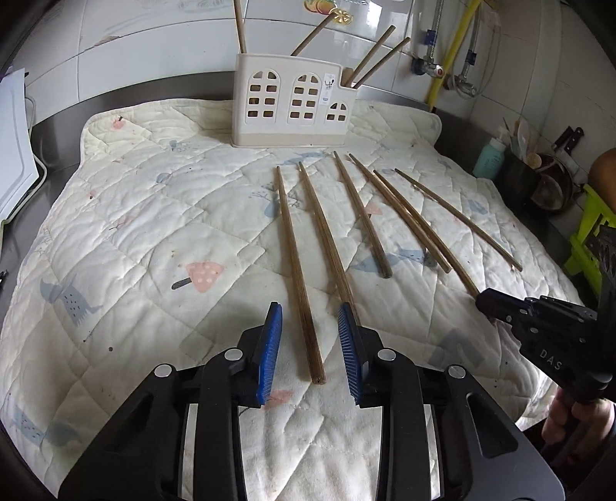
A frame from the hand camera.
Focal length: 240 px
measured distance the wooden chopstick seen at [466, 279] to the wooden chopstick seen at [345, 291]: 127 millimetres
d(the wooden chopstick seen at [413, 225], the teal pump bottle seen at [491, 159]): 443 millimetres
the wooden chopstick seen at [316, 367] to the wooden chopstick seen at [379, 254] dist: 109 millimetres
